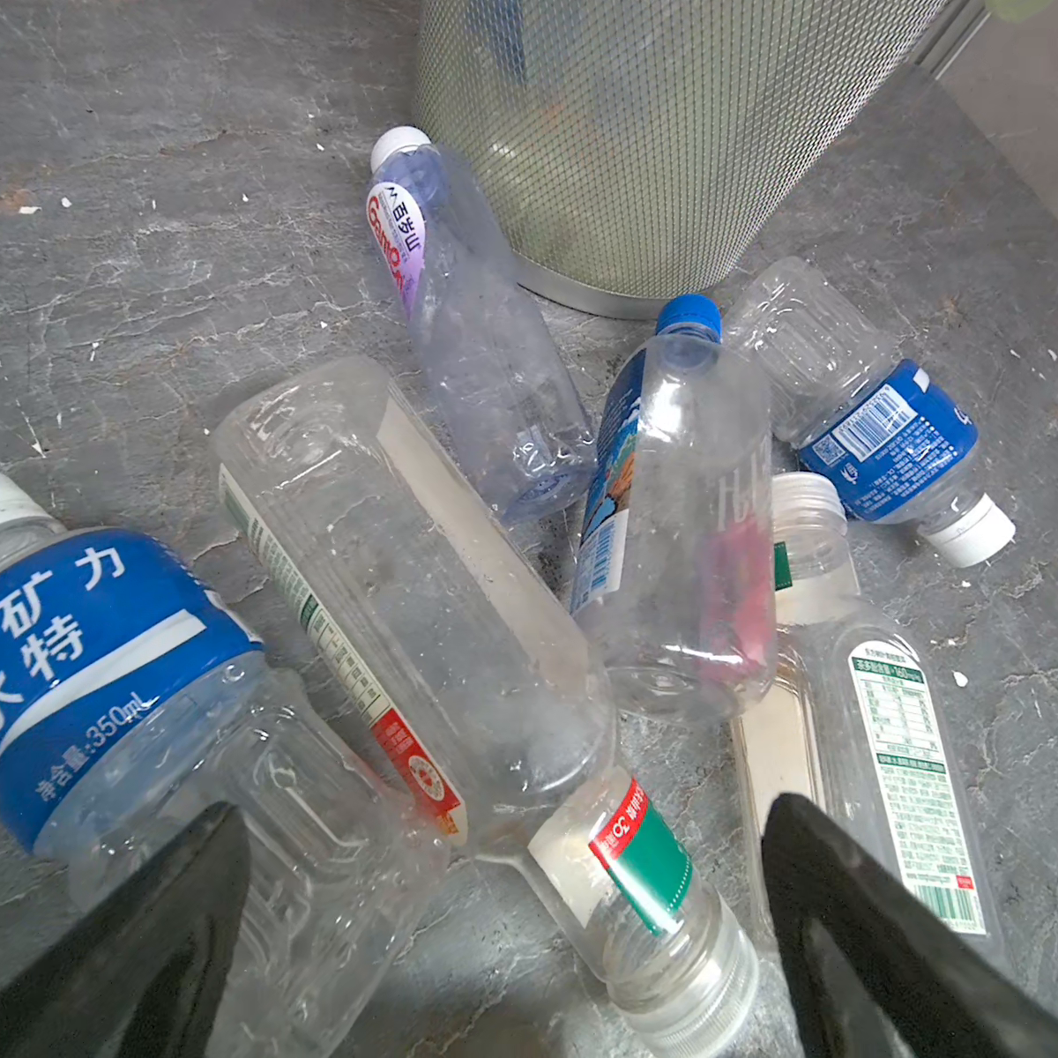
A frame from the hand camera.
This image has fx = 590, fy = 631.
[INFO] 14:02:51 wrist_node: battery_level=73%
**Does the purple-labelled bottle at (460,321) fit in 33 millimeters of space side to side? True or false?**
false

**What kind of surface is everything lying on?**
Everything is on a grey, stone-patterned surface with pale veins.

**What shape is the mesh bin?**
Round, like a tapered cylinder

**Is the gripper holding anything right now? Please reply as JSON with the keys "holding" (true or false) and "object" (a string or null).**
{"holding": false, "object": null}

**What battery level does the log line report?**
73%

